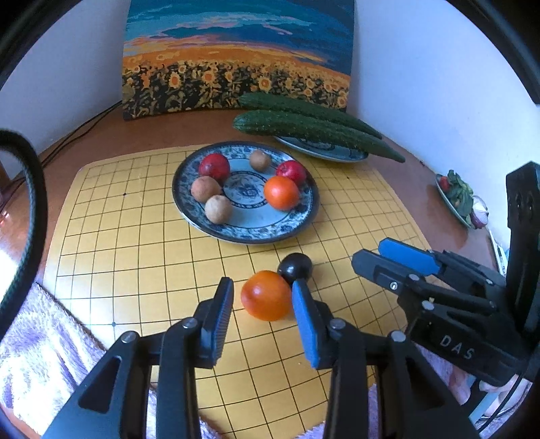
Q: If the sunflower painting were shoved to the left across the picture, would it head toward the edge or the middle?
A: the edge
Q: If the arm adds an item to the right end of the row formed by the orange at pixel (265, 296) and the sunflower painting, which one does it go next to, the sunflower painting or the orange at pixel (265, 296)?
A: the orange
